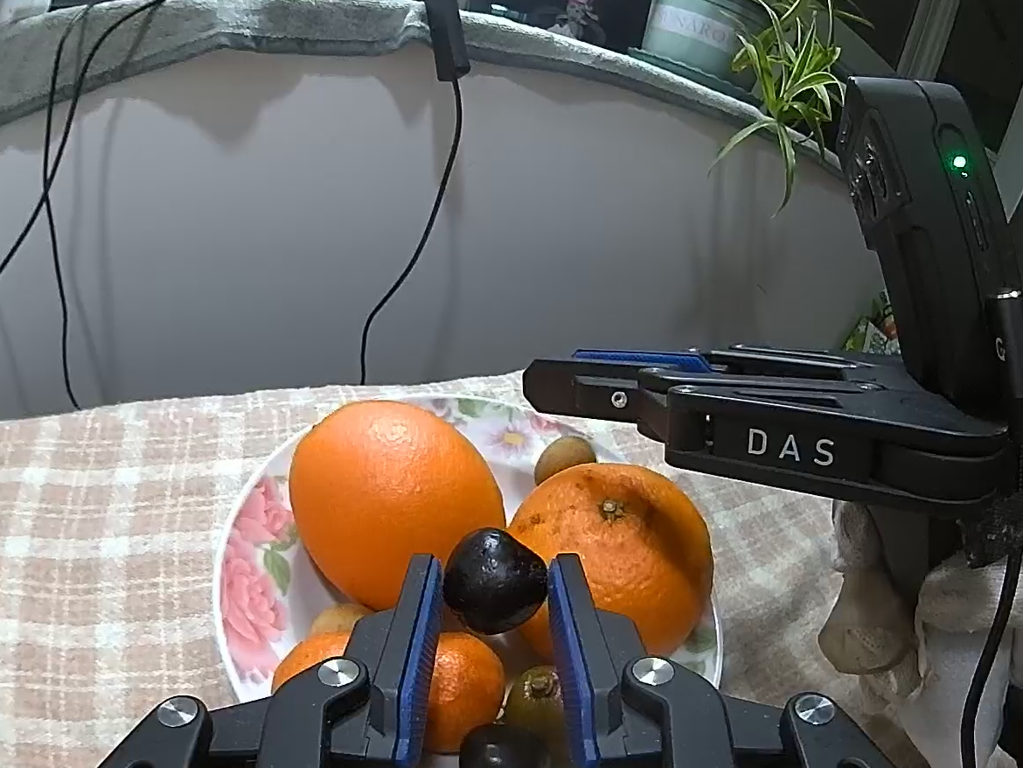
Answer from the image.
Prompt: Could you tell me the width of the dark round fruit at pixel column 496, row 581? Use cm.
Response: 2.5 centimeters

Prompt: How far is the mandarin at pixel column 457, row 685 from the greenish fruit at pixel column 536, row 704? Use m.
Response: 0.024 meters

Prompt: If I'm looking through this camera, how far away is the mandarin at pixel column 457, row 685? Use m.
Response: 0.138 meters

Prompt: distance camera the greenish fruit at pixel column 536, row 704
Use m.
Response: 0.141 meters

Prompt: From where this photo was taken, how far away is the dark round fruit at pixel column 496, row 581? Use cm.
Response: 12.0 centimeters

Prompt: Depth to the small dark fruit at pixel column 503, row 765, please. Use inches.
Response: 4.8 inches

